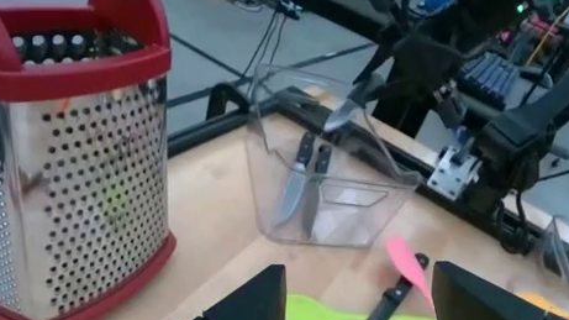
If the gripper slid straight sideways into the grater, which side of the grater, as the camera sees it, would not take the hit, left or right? Left.
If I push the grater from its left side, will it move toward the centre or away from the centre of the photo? Toward the centre.
